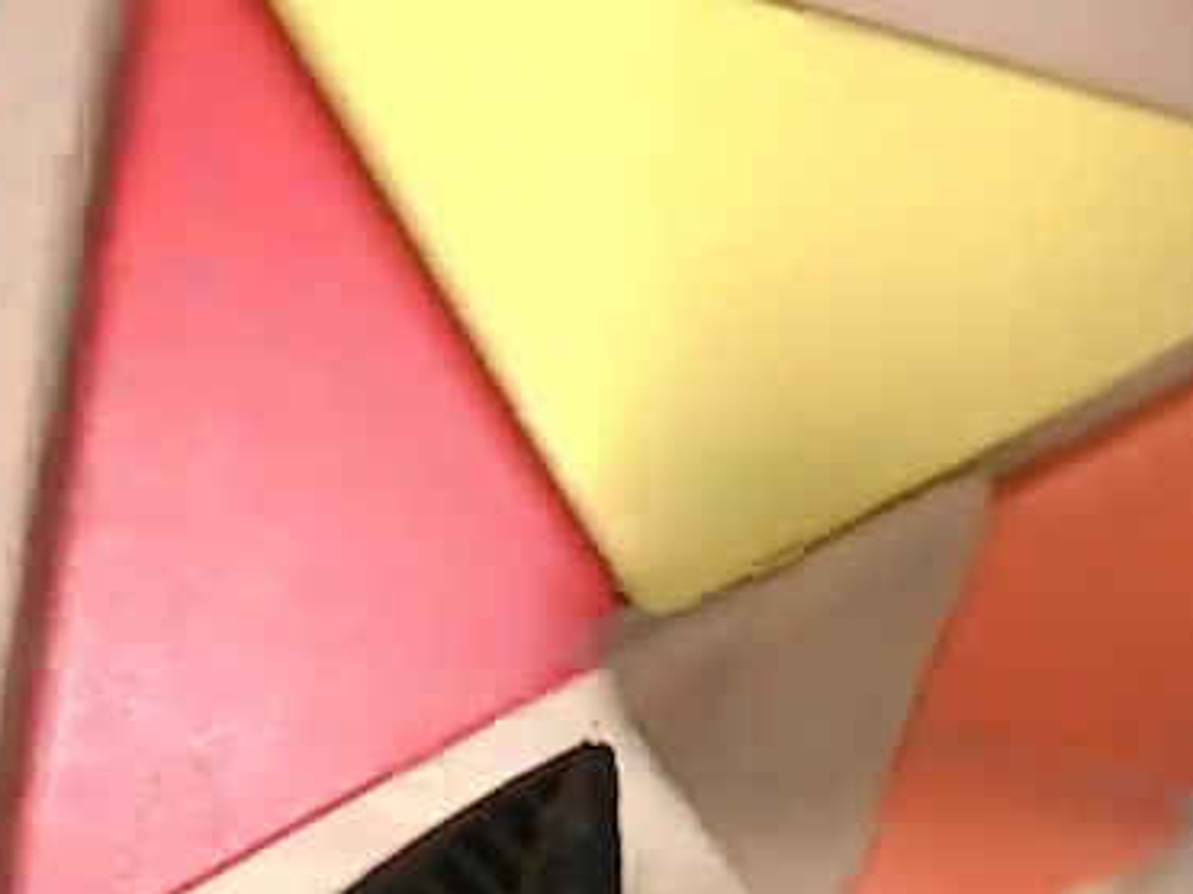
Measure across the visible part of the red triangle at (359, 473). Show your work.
True span ≈ 4.4 cm
Edges: (70, 435), (561, 501)
Span in the image = √((561 − 70)² + (501 − 435)²) = 495 px
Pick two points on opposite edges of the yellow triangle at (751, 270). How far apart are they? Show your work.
True span ≈ 5.0 cm
Edges: (656, 610), (823, 18)
Span in the image = √((823 − 656)² + (610 − 18)²) = 615 px
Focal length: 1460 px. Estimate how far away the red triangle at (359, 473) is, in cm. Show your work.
Depth = focal length × true span / span in the image = 1460 × 4.4 / 495 = 13.0 cm
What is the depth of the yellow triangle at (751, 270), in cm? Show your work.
Depth = focal length × true span / span in the image = 1460 × 5.0 / 615 = 11.9 cm
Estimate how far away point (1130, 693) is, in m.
0.125
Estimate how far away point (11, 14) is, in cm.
11.6
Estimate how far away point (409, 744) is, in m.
0.133
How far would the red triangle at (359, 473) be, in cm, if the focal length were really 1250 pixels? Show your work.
Depth = focal length × true span / span in the image = 1250 × 4.4 / 495 = 11.1 cm
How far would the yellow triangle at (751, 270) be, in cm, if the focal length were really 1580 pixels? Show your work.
Depth = focal length × true span / span in the image = 1580 × 5.0 / 615 = 12.8 cm
